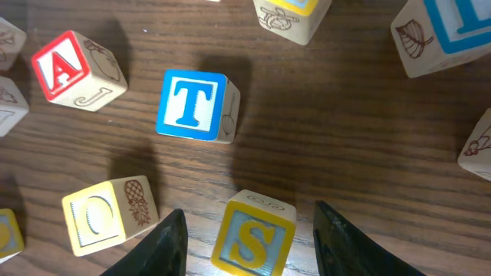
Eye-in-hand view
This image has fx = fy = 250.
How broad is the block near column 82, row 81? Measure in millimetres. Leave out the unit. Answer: 43
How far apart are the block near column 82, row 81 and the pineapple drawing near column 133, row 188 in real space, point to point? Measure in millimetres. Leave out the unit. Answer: 61
